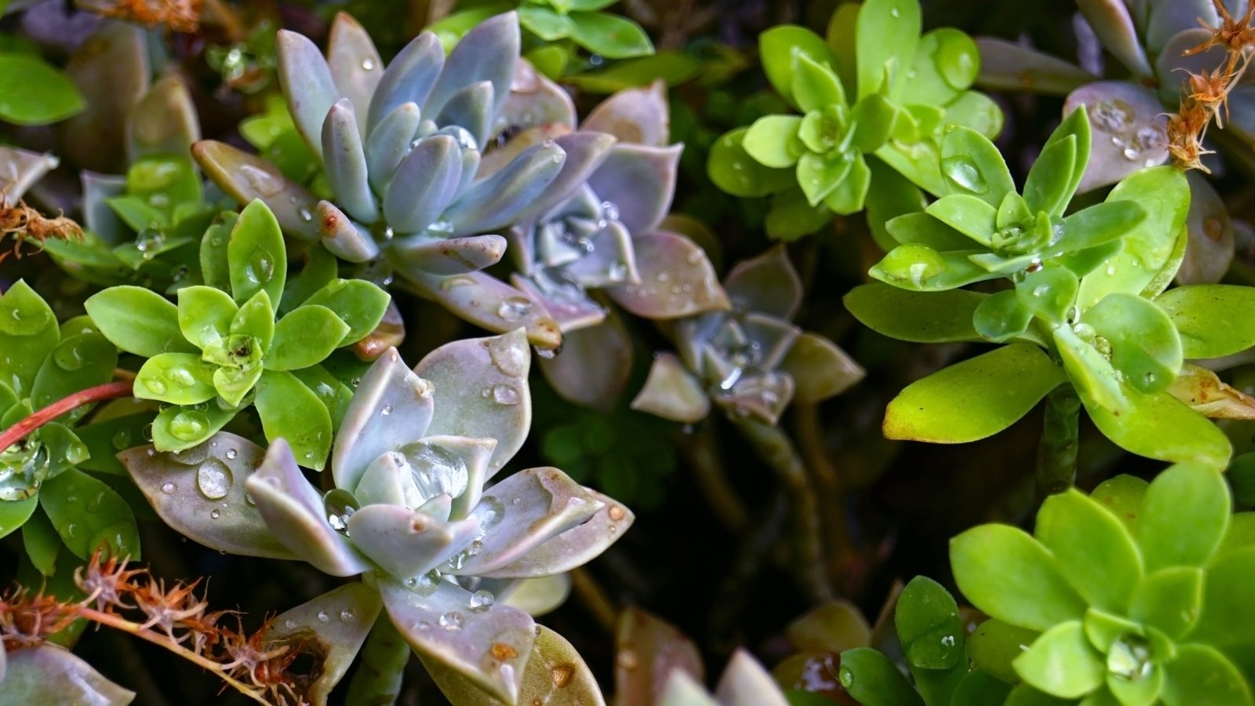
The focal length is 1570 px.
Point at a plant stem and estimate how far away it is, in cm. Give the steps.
Position in the image: (169, 645)
Opposite edges: (81, 608), (265, 700)
Apparent span = √((265 − 81)² + (700 − 608)²) = 206 px
True span ≈ 2.8 cm
Depth = focal length × true span ÷ apparent span = 1570 × 2.8 ÷ 206 = 21.3 cm
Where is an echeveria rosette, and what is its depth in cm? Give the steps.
Position in the image: (416, 163)
Opposite edges: (280, 81), (525, 220)
Apparent span = √((525 − 280)² + (220 − 81)²) = 282 px
True span ≈ 4.6 cm
Depth = focal length × true span ÷ apparent span = 1570 × 4.6 ÷ 282 = 25.6 cm
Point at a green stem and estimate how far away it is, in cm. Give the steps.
Position in the image: (798, 503)
Opposite edges: (761, 422), (828, 598)
Apparent span = √((828 − 761)² + (598 − 422)²) = 188 px
True span ≈ 3.7 cm
Depth = focal length × true span ÷ apparent span = 1570 × 3.7 ÷ 188 = 30.9 cm
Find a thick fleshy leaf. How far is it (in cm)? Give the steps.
Position in the image: (972, 394)
Opposite edges: (884, 428), (1057, 365)
Apparent span = √((1057 − 884)² + (428 − 365)²) = 184 px
True span ≈ 2.8 cm
Depth = focal length × true span ÷ apparent span = 1570 × 2.8 ÷ 184 = 23.9 cm
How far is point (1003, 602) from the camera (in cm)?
21.0
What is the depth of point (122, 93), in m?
0.300
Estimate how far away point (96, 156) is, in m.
0.306
